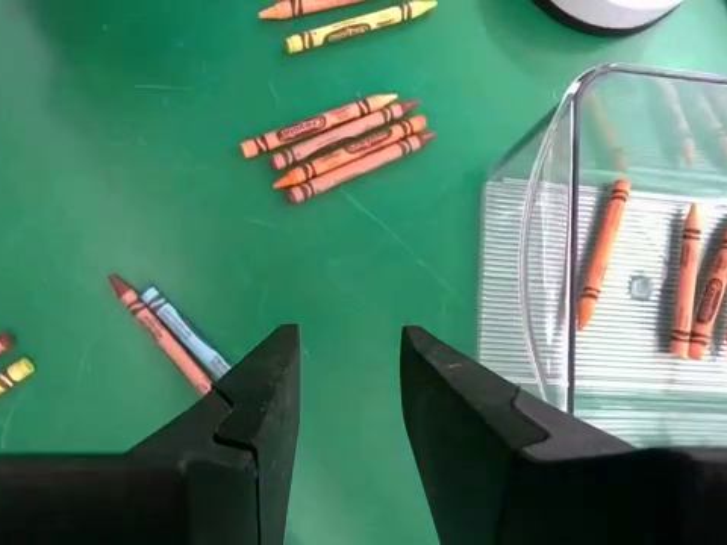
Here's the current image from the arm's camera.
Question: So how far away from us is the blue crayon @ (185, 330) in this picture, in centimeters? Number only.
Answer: 24.3

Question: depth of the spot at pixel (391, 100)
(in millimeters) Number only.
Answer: 279

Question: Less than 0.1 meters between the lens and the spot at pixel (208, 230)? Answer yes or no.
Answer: No.

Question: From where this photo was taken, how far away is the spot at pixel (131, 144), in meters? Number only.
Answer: 0.249

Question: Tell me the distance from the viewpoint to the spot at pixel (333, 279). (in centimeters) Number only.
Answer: 26.9

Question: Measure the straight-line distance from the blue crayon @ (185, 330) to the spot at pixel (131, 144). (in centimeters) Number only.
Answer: 10.3

